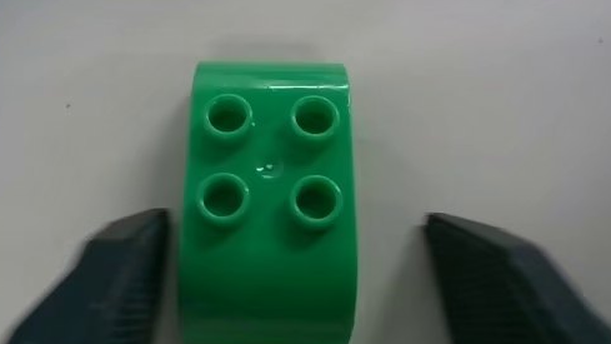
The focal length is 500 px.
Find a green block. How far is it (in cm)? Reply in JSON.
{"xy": [269, 223], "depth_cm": 8.3}
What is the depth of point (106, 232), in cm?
8.3
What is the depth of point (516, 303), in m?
0.070
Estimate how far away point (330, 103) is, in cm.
8.7
